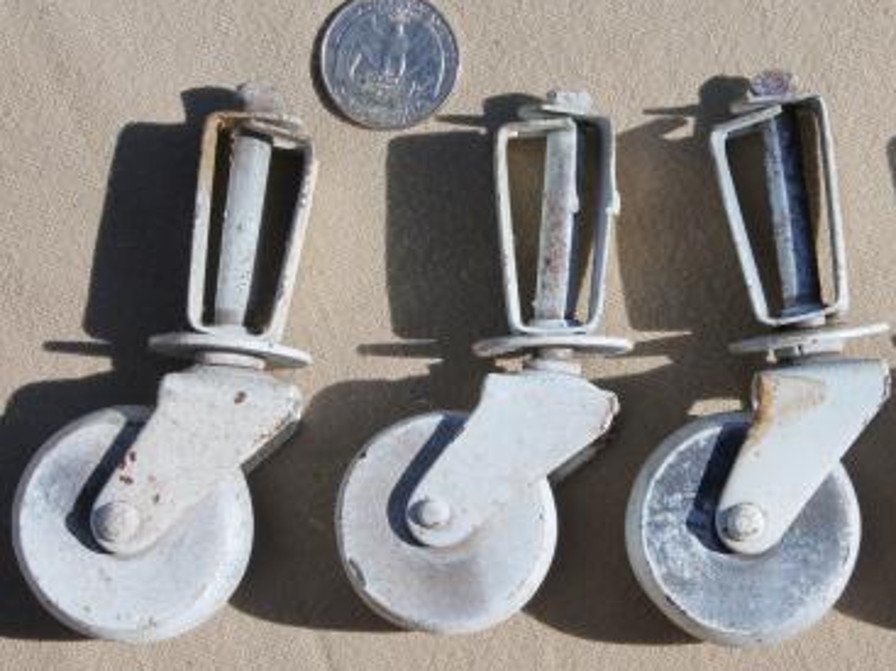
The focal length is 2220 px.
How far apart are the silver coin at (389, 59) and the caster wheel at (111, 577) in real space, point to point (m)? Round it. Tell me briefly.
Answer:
Approximately 0.10 meters.
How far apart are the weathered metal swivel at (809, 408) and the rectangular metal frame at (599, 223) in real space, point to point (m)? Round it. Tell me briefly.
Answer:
Approximately 0.05 meters.
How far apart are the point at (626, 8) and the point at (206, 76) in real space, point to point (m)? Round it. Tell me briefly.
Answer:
Approximately 0.08 meters.
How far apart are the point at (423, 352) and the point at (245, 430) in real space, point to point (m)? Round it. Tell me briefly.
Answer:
Approximately 0.04 meters.
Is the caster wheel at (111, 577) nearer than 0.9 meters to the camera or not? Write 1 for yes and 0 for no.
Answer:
1
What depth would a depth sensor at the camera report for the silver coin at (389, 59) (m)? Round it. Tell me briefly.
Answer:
About 0.40 meters from the camera.
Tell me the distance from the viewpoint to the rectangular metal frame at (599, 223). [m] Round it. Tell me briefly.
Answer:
Depth: 0.38 meters.
